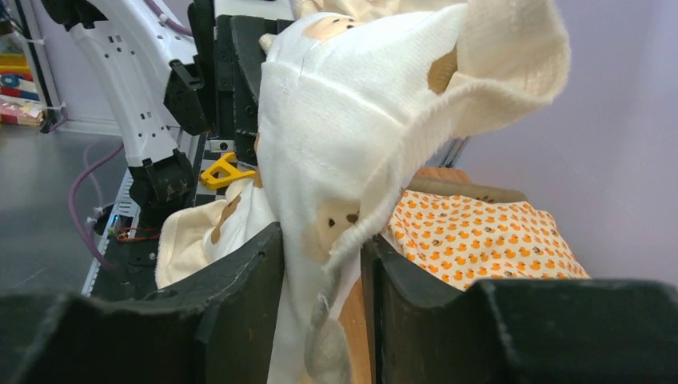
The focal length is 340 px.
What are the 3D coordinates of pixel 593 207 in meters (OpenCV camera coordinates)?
(0.504, 0.034, 0.663)

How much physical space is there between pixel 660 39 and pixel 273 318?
0.781 metres

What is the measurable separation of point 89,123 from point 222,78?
2.273 ft

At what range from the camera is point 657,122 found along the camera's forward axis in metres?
0.570

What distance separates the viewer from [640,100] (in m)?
0.593

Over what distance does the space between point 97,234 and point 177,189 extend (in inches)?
6.62

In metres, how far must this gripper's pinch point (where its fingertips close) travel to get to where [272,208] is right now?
0.024

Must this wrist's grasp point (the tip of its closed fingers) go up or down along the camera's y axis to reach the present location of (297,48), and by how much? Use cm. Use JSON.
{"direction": "up", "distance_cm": 7.9}

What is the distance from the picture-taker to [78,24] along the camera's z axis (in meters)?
0.426

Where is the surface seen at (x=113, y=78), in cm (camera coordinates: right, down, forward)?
(-29.9, -14.9, 45.6)

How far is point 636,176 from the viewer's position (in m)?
0.596

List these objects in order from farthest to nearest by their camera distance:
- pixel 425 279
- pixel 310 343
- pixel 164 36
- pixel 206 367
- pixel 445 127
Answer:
pixel 164 36 → pixel 310 343 → pixel 445 127 → pixel 425 279 → pixel 206 367

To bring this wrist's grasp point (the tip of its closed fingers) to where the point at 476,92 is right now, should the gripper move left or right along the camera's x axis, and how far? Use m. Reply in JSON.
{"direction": "right", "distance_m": 0.050}

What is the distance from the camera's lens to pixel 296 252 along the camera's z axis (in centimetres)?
13.9

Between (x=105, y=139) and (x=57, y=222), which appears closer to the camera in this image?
(x=57, y=222)

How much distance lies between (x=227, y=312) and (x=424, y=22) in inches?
4.29

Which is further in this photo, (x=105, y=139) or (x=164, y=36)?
(x=105, y=139)

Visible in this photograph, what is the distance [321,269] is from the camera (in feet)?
0.449

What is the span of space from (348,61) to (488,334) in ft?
0.377

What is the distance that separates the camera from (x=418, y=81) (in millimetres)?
117

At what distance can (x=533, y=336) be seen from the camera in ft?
0.103

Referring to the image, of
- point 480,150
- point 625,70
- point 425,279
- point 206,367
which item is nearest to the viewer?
point 206,367

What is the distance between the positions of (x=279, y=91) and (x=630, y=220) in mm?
719

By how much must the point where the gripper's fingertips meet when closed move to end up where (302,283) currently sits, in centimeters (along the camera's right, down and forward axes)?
(-0.8, 2.1, -0.8)

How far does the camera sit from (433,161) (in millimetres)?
1084

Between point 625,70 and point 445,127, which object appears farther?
point 625,70

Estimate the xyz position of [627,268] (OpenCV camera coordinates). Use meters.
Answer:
(0.517, 0.139, 0.602)
